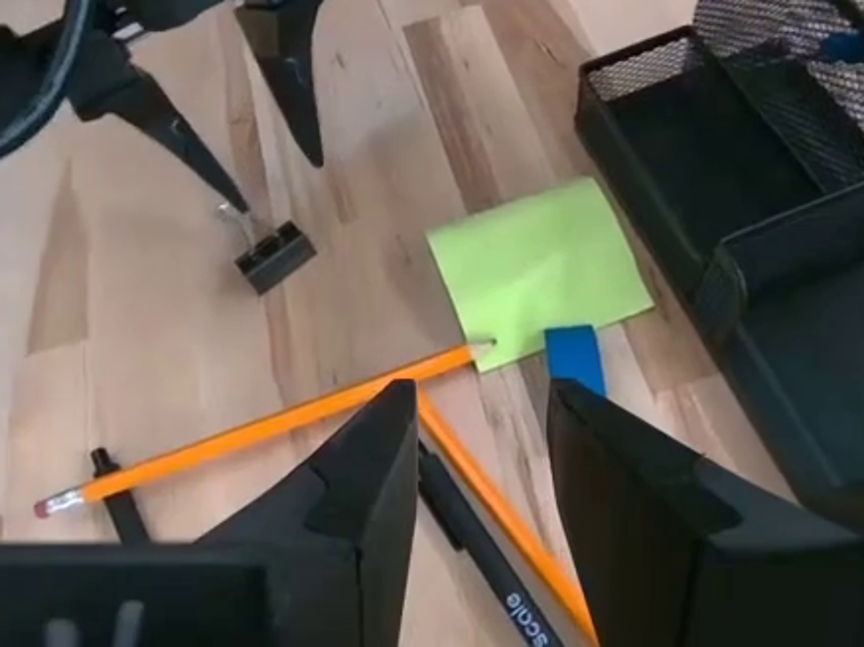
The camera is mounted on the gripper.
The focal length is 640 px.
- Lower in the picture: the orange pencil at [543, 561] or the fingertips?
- The orange pencil at [543, 561] is lower in the picture.
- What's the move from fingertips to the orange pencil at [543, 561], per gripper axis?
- Go 1 inch to the right, 4 inches down and 3 inches forward.
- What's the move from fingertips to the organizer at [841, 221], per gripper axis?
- Go 5 inches to the right, 0 inches up and 5 inches forward.
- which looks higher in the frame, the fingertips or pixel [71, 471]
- In the frame, the fingertips appear higher than pixel [71, 471].
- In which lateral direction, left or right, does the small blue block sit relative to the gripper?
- For the small blue block, it's right.
